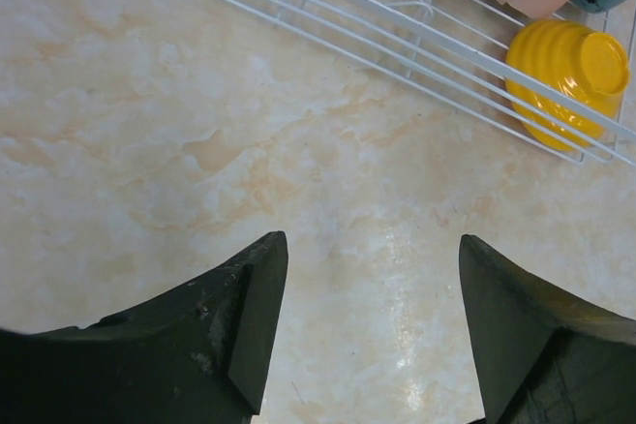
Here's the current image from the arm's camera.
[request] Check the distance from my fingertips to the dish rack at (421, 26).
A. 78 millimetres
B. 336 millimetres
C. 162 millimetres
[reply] C
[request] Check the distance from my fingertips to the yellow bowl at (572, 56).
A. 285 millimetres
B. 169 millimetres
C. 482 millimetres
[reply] A
